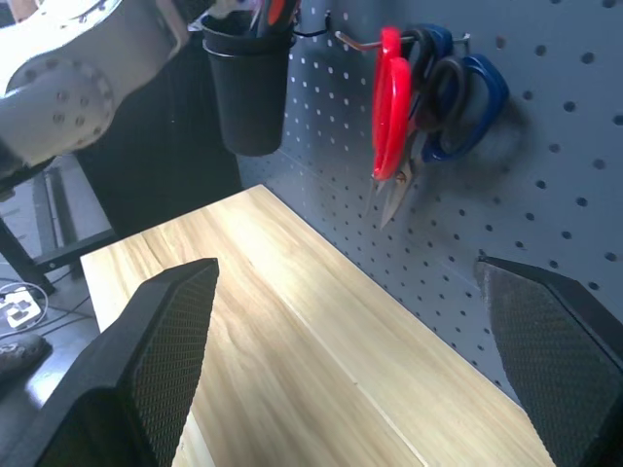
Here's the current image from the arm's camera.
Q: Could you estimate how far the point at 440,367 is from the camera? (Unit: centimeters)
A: Around 37.7cm
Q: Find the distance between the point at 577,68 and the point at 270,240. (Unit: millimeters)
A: Around 420mm
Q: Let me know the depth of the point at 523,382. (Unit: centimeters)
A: Around 8.2cm
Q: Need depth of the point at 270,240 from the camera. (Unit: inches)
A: Around 21.8in
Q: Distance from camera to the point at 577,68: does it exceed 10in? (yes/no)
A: No
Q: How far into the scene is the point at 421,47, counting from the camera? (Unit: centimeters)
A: Around 24.1cm
